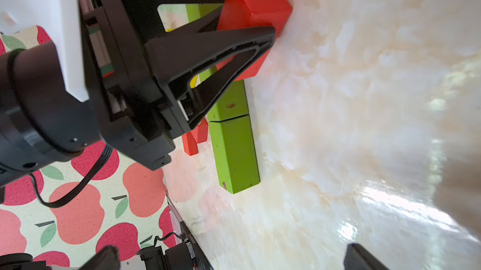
Find the true width of the green block at (x=230, y=132).
A. 3.7cm
B. 6.0cm
Answer: A
From the camera, how far is the green block at (x=230, y=132)?
A. 20.3cm
B. 36.6cm
Answer: A
How far does the green block at (x=230, y=132) extend at its longest?
A. 20.6cm
B. 9.0cm
C. 13.6cm
D. 5.9cm
Answer: D
Let me know the depth of the red block at (x=256, y=5).
A. 13.1cm
B. 27.9cm
Answer: A
